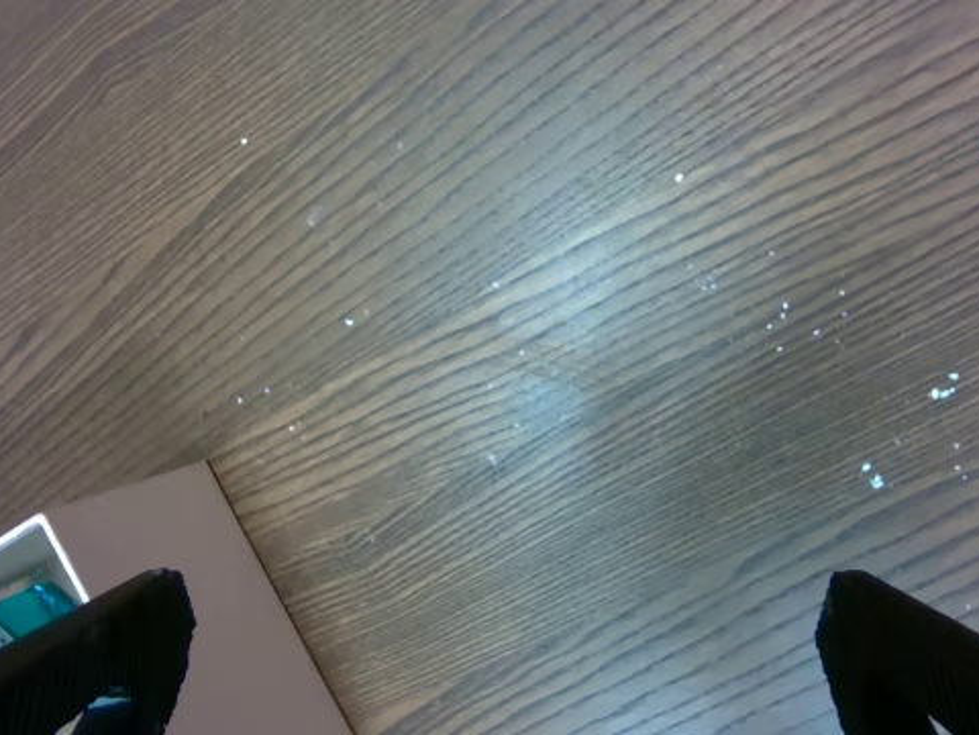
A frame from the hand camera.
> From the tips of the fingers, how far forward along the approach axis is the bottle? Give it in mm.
208 mm
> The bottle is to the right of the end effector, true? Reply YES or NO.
NO
